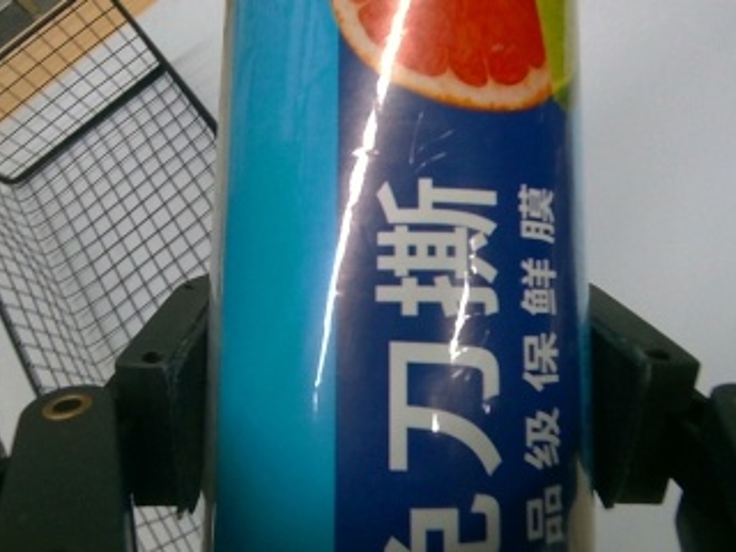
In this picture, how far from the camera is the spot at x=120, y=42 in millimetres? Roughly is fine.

359

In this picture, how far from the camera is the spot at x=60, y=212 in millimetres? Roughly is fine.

333

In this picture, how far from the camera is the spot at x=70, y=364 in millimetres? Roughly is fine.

290

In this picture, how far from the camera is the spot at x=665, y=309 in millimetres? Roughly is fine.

268

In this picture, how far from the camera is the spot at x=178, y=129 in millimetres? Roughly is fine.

336

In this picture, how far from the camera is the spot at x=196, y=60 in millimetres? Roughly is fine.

348

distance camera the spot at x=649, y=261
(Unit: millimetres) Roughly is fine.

275

